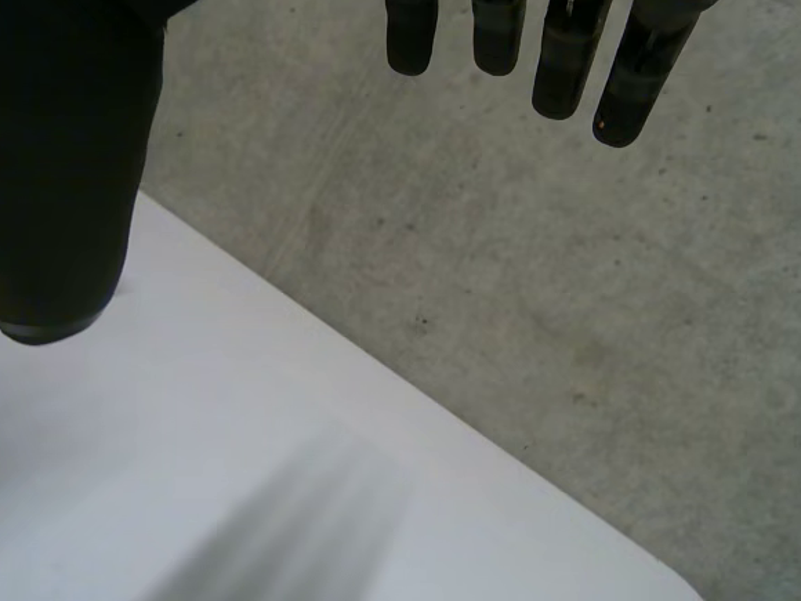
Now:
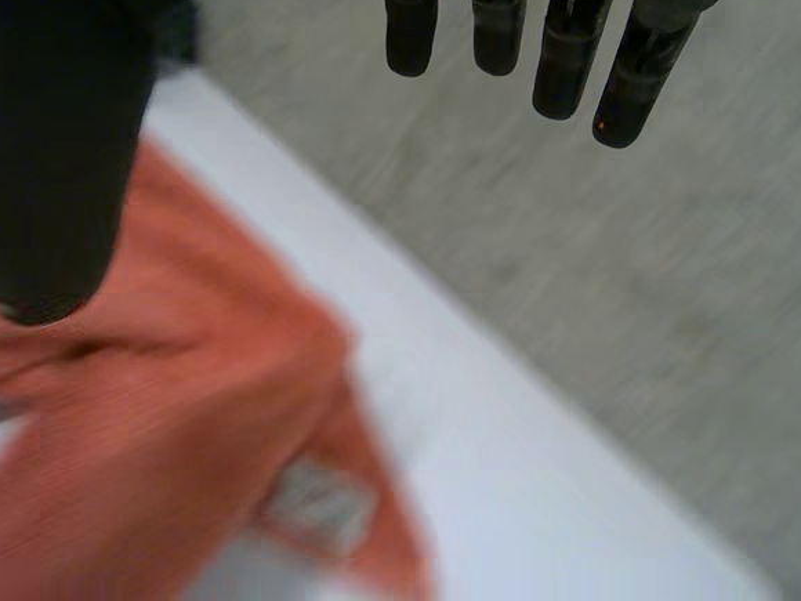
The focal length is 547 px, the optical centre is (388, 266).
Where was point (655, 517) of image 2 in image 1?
[586, 538]
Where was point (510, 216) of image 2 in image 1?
[417, 272]
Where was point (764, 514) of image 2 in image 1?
[680, 516]
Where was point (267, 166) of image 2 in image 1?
[177, 252]
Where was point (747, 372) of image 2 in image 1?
[645, 388]
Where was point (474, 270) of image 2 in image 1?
[391, 326]
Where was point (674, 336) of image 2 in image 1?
[578, 364]
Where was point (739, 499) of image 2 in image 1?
[658, 506]
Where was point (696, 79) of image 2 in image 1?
[560, 135]
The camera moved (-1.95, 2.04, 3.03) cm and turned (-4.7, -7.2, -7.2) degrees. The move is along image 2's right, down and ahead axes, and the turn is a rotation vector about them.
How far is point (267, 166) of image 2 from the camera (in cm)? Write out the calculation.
In image 1: (177, 252)
Lens distortion: small
Corrected for the turn = (177, 252) rotated by (4.7, 7.2, 7.2) degrees = (257, 187)
Disparity in y = 187 − 166 = 21 px
Pixels from centre = 187 − 266 = -79 px
Depth = (focal length × move down − pixels from centre × move ahead) ÷ disparity = (547 × 2.04 − (-79) × 3.03) ÷ 21 = (1115.88 − (-239.37)) ÷ 21 = 1355.25 ÷ 21 = 64.5 cm
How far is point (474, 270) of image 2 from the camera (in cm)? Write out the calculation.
In image 1: (391, 326)
Lens distortion: small
Corrected for the turn = (391, 326) rotated by (4.7, 7.2, 7.2) degrees = (455, 285)
Disparity in x = 455 − 474 = -19 px
Pixels from centre = 455 − 388 = 67 px
Depth = (focal length × move right − pixels from centre × move ahead) ÷ disparity = (547 × (-1.95) − 67 × 3.03) ÷ (-19) = (-1066.65 − 203.01) ÷ (-19) = -1269.66 ÷ (-19) = 66.8 cm
